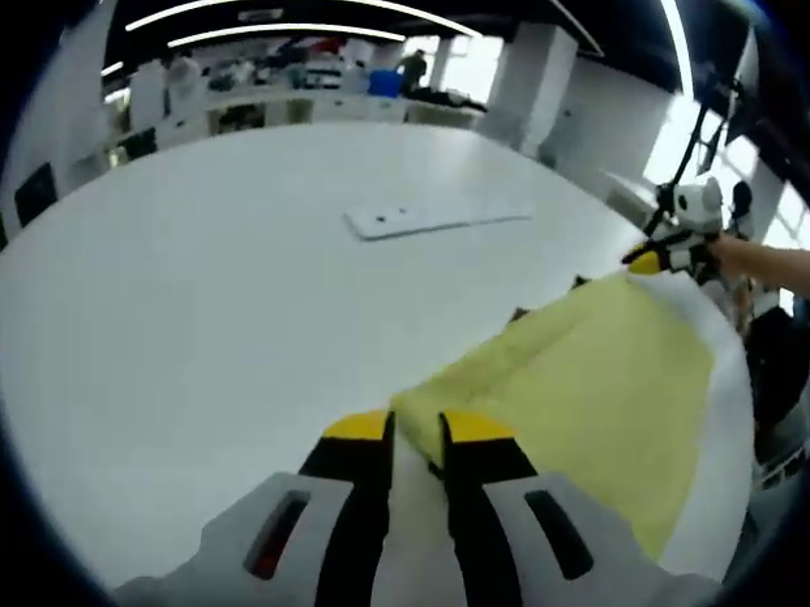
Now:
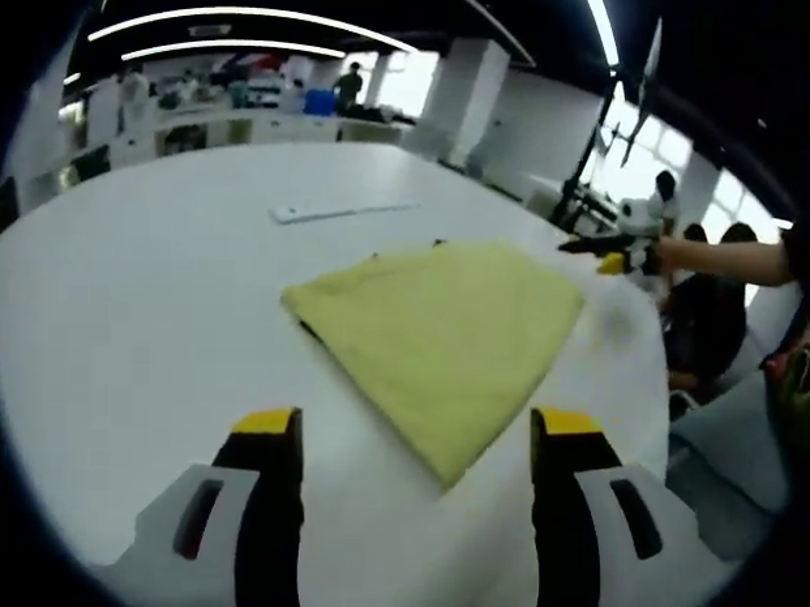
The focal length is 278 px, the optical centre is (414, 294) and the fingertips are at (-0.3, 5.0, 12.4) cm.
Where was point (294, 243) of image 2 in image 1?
[379, 260]
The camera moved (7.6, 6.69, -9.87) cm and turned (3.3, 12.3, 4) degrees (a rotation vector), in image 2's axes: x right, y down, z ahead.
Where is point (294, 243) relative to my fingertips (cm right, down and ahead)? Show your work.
Same point in image 1: (379, 260)
Lens distortion: too large to triangulate
Estimated depth ~ 31.2 cm
Right of the camera ~ -14.7 cm
Down from the camera ~ -6.3 cm
Offset = (right, down, depth) - fingertips = (-14.7, -6.3, 31.2) - (-0.3, 5.0, 12.4) = (-14.4, -11.3, 18.8) cm
Between the fingers? no
